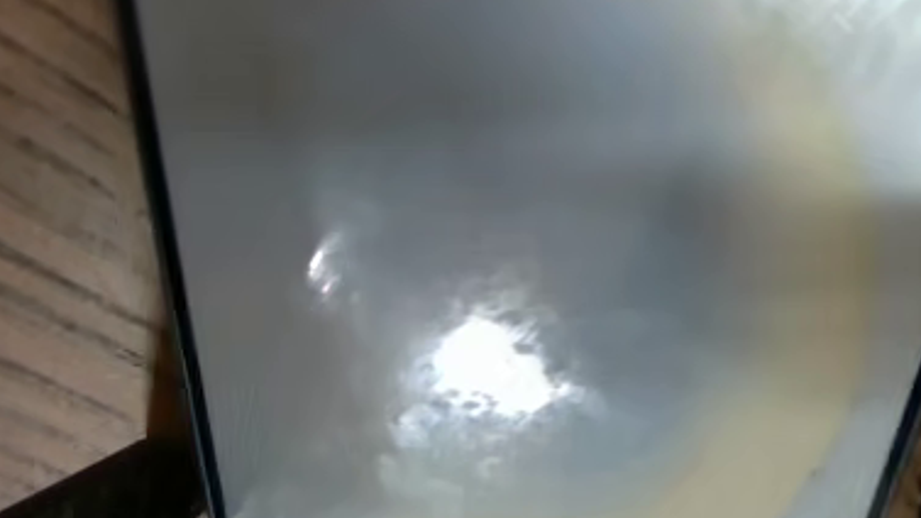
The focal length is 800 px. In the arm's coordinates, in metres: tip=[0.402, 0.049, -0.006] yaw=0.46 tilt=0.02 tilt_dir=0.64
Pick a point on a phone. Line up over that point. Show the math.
Phone: at (589, 28)
Where the gripper would land: (571, 482)
Gap right in the picture ≈ 0.002 m
Gap up in the picture ≈ 0.055 m
Picture right, in the arm's axes = (cos(yaw), sin(yaw)) = (cos(0.46), sin(0.46)) = (0.896, 0.444)
Picture up, in the arm's axes = (-sin(yaw), cos(yaw)) = (-0.444, 0.896)
Move = gap right × picture right + gap up × picture up = 0.002 × (0.896, 0.444) + 0.055 × (-0.444, 0.896) = (-0.023, 0.050) m
Target = tip + move = (0.402, 0.049) + (-0.023, 0.050) = (0.379, 0.099) m
Distance to move = √((-0.023)² + 0.050²) = 0.055 m
Already lined up (within 0.02 m)? 0.055 ≥ 0.02, so no
